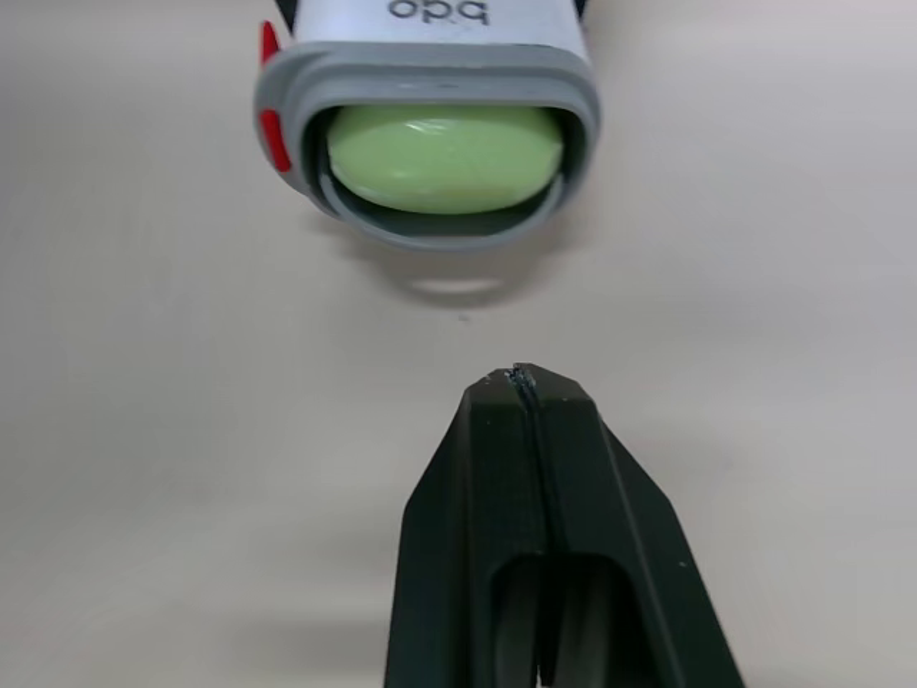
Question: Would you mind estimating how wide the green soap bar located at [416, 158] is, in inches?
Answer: Roughly 0.8 inches.

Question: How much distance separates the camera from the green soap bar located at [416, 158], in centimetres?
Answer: Looks like 10.3 centimetres.

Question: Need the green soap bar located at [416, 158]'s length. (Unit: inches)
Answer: Around 1.7 inches long.

